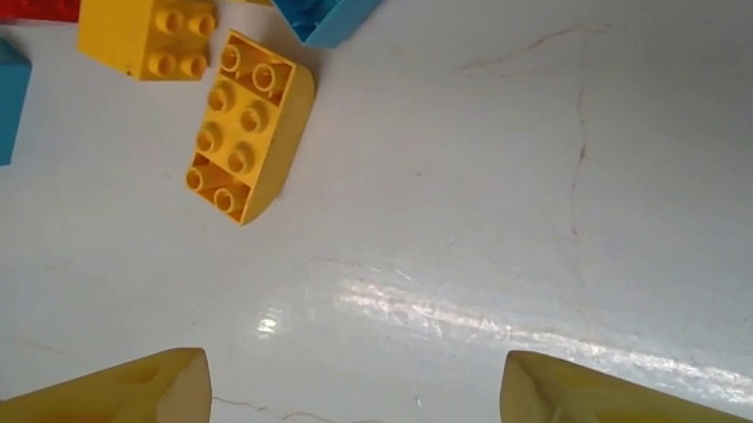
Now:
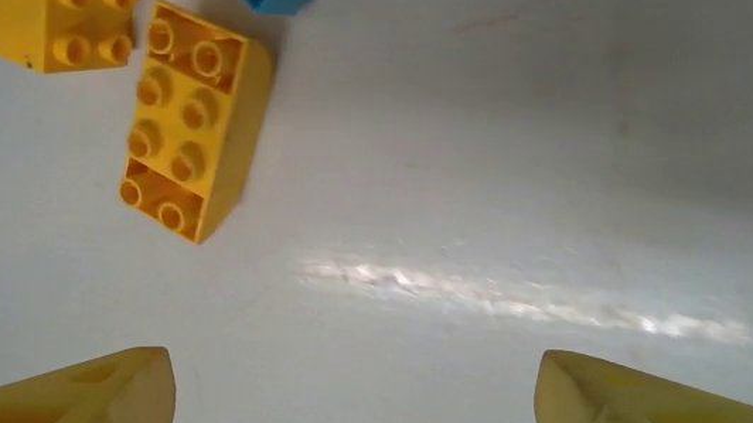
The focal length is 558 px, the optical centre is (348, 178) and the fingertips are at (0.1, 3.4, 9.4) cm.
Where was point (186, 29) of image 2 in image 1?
[249, 53]
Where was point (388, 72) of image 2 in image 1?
[403, 97]
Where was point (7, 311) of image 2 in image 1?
[80, 279]
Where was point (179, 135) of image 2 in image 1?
[236, 135]
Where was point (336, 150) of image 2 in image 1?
[359, 157]
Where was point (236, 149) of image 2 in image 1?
[280, 150]
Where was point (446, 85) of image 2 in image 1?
[447, 110]
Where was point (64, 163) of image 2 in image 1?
[143, 154]
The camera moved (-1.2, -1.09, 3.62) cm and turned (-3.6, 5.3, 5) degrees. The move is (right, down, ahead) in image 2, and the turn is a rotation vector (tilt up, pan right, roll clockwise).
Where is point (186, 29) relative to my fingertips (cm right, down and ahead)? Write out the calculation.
Match in image 1: (249, 53)
Lens distortion: small
Without the rotation = (249, 53) rotated by (3.6, -5.3, -5) degrees = (180, 24)
Shift in x = 180 − 186 = -6 px, too small to triangulate
Depth ≈ 14.9 cm
Right of the camera = (x − centre x) × depth / focal length = (186 − 348) × 14.9 / 558 = -4.3 cm
Down from the camera = (y − centre y) × depth / focal length = (29 − 178) × 14.9 / 558 = -4.0 cm
From the fingertips = (right, down, depth) − fingertips = (-4.3, -4.0, 14.9) − (0.1, 3.4, 9.4) = (-4.4, -7.4, 5.5) cm
Would closing now pinch that exact spot? no
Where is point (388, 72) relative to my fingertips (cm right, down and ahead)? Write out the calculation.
Match in image 1: (403, 97)
Lens distortion: small
Without the rotation = (403, 97) rotated by (3.6, -5.3, -5) degrees = (343, 59)
Shift in x = 343 − 388 = -45 px
Pixels from centre = 343 − 348 = -5 px
Depth = (focal length × move right − pixels from centre × move ahead) / shift = (558 × (-1.2) − (-5) × 3.62) / (-45) = (-669.6 − (-18.1)) / (-45) = -651.5 / (-45) = 14.5 cm
Right of the camera = (x − centre x) × depth / focal length = (388 − 348) × 14.5 / 558 = 1.0 cm
Down from the camera = (y − centre y) × depth / focal length = (72 − 178) × 14.5 / 558 = -2.8 cm
From the fingertips = (right, down, depth) − fingertips = (1.0, -2.8, 14.5) − (0.1, 3.4, 9.4) = (0.9, -6.2, 5.1) cm
Would closing now pinch that exact spot? no
